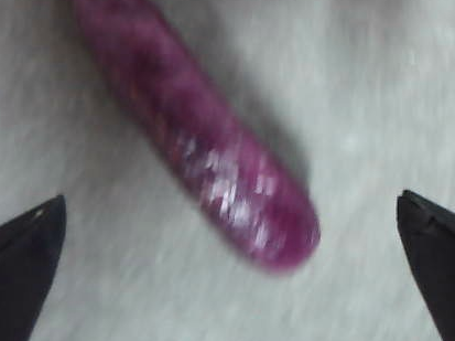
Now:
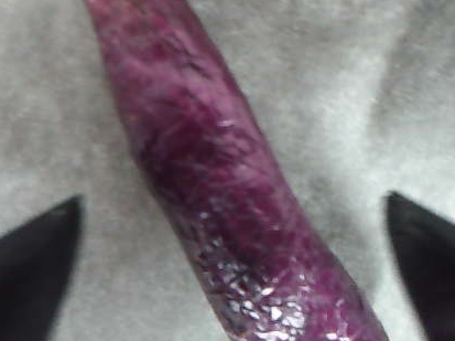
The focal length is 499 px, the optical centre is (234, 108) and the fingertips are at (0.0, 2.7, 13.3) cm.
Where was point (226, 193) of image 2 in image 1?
[170, 95]
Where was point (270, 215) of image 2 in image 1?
[203, 111]
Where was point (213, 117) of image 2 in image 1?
[155, 48]
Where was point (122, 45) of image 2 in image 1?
[88, 9]
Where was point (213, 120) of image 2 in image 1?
[155, 50]
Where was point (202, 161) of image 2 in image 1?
[151, 77]
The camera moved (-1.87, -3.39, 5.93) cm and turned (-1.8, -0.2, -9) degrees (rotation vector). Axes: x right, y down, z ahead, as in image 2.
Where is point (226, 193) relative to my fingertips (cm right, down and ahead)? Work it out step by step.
In image 1: (170, 95)
Lens distortion: small
With the camera's turn undone = (170, 95) rotated by (1.8, 0.2, 9) degrees = (176, 70)
Parallax in y = 70 − 193 = -123 px
Pixels from centre = 70 − 108 = -38 px
Depth = (focal length × move down − pixels from centre × move ahead) / parallax = (499 × (-3.39) − (-38) × 5.93) / (-123) = (-1691.61 − (-225.34)) / (-123) = -1466.27 / (-123) = 11.9 cm
Right of the camera = (x − centre x) × depth / focal length = (226 − 234) × 11.9 / 499 = -0.2 cm
Down from the camera = (y − centre y) × depth / focal length = (193 − 108) × 11.9 / 499 = 2.0 cm
From the fingertips = (right, down, depth) − fingertips = (-0.2, 2.0, 11.9) − (0.0, 2.7, 13.3) = (-0.2, -0.7, -1.4) cm
Between the fingers? maybe
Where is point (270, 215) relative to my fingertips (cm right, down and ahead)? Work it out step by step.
In image 1: (203, 111)
Lens distortion: small
With the camera's turn undone = (203, 111) rotated by (1.8, 0.2, 9) degrees = (206, 91)
Parallax in y = 91 − 215 = -124 px
Pixels from centre = 91 − 108 = -17 px
Depth = (focal length × move down − pixels from centre × move ahead) / parallax = (499 × (-3.39) − (-17) × 5.93) / (-124) = (-1691.61 − (-100.81)) / (-124) = -1590.8 / (-124) = 12.8 cm
Right of the camera = (x − centre x) × depth / focal length = (270 − 234) × 12.8 / 499 = 0.9 cm
Down from the camera = (y − centre y) × depth / focal length = (215 − 108) × 12.8 / 499 = 2.7 cm
From the fingertips = (right, down, depth) − fingertips = (0.9, 2.7, 12.8) − (0.0, 2.7, 13.3) = (0.9, 0.0, -0.5) cm
Between the fingers? yes
